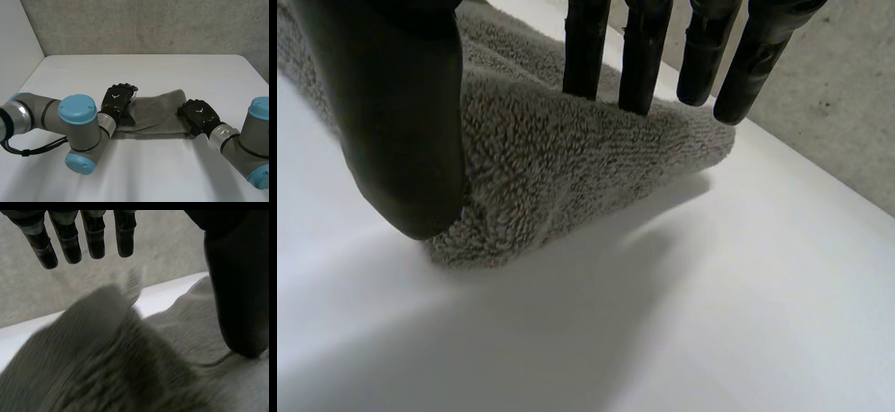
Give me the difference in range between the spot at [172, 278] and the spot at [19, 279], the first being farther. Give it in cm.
About 28.8 cm.
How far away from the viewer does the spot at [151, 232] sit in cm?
About 74.1 cm.
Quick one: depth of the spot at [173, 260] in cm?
About 81.5 cm.
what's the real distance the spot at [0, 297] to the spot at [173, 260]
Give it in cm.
About 63.5 cm.
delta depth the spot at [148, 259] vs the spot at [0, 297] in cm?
About 23.2 cm.
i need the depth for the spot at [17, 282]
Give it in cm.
About 53.6 cm.
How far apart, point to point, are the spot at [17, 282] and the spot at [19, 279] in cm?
About 0.9 cm.
